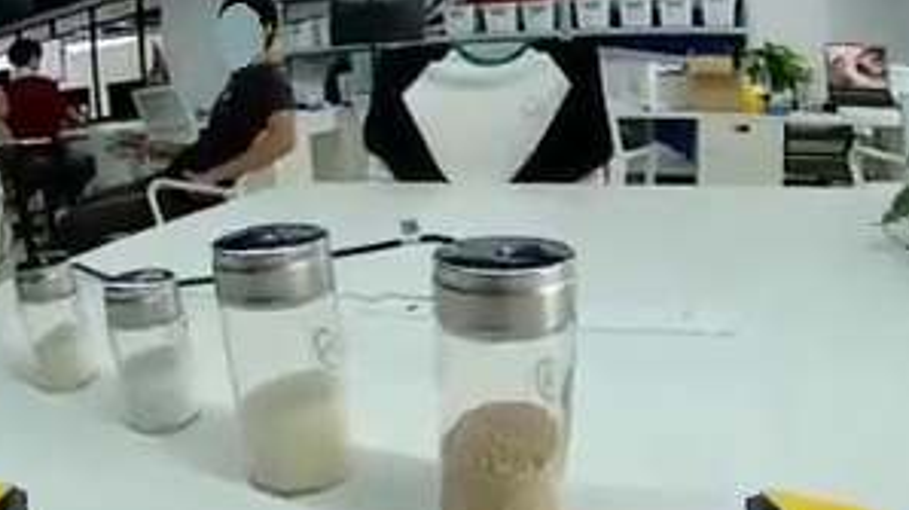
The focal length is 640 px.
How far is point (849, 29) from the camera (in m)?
3.832
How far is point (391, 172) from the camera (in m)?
1.248
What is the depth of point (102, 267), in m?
0.725
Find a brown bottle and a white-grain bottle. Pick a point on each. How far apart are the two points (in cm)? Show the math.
Brown bottle: pixel (501, 392), depth: about 22.5 cm
White-grain bottle: pixel (288, 358), depth: about 27.6 cm
Offset across the image: about 8.5 cm
Depth offset = 27.6 - 22.5 = 5.1 cm
Distance = sqrt(offset across the image^2 + depth offset^2) = sqrt(8.5^2 + 5.1^2) = 9.9 cm
